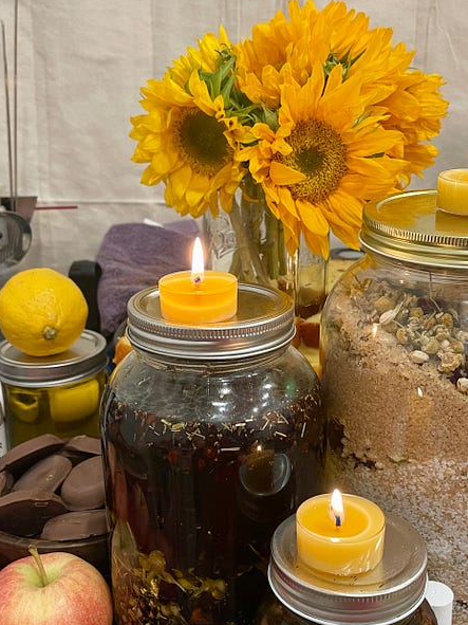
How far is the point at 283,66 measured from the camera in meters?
0.65

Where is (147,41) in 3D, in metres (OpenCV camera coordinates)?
(-0.13, -0.40, 1.23)

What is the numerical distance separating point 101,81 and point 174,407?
792 mm

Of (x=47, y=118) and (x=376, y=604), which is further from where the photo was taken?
(x=47, y=118)

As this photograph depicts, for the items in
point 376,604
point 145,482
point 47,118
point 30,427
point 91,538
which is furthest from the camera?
point 47,118

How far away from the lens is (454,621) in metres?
0.63

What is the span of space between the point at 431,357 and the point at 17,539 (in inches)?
14.9

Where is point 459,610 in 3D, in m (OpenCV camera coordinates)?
(0.17, 0.23, 0.63)

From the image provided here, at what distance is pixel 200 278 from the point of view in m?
0.61

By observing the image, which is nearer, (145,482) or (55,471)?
(145,482)

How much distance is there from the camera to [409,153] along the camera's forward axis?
720 millimetres

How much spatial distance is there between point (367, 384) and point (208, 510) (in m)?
0.15

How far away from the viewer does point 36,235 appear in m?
1.32

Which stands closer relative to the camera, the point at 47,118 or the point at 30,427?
the point at 30,427

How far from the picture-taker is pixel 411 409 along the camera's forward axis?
0.58 metres

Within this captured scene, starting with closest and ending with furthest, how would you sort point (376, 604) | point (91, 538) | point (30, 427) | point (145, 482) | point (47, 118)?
point (376, 604) < point (145, 482) < point (91, 538) < point (30, 427) < point (47, 118)

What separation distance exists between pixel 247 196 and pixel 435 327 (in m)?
0.22

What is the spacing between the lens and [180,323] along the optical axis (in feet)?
1.90

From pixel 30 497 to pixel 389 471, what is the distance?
1.01 feet

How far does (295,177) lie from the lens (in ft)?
2.09

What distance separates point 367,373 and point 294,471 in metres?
0.09

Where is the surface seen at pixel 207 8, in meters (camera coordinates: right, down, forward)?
(-0.04, -0.44, 1.21)

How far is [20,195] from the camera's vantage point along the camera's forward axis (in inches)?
51.2
